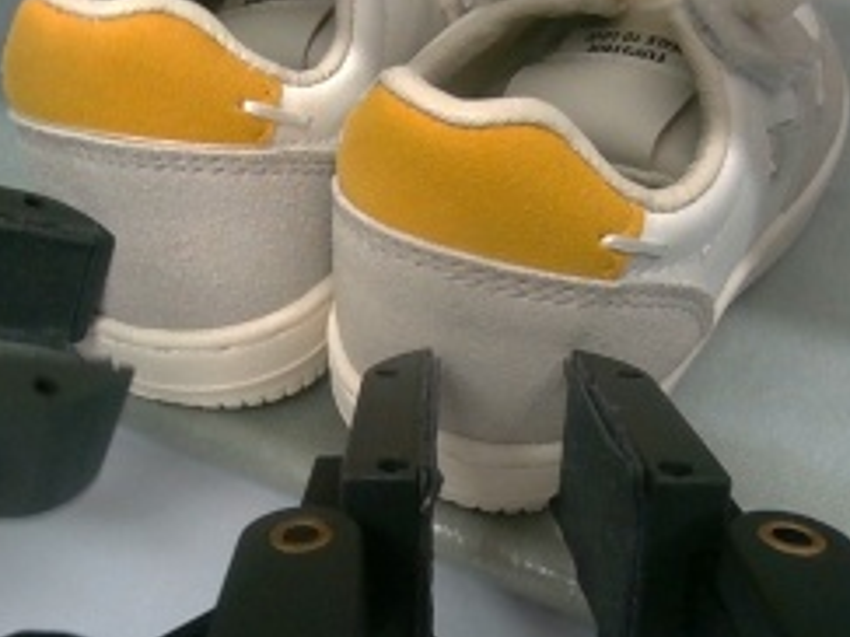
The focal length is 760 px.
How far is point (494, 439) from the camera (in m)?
0.101
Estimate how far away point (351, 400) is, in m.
0.132
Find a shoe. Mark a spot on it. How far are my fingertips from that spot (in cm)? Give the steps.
Where the fingertips would meet: pixel (485, 429), depth ~ 11.2 cm
Shoe: pixel (589, 155), depth ~ 8.1 cm
Forward = object depth - fingertip depth = 8.1 - 11.2 = -3.1 cm
Right of the fingertips ~ 0.9 cm
Down from the fingertips ~ -3.1 cm
Straight-line distance = sqrt(forward**2 + right**2 + down**2) = sqrt((-3.1)**2 + 0.9**2 + (-3.1)**2) = 4.5 cm
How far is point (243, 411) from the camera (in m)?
0.150
